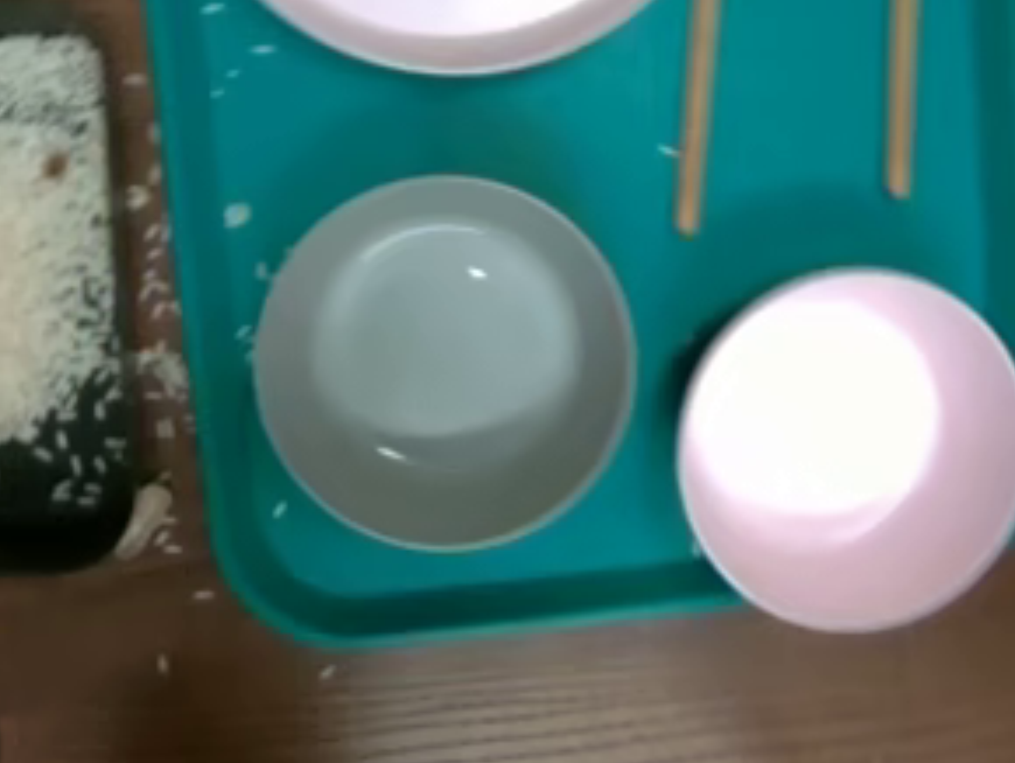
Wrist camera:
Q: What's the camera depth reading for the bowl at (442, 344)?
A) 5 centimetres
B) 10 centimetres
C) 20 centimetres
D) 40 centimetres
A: D
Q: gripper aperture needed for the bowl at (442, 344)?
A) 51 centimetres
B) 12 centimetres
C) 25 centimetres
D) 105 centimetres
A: B
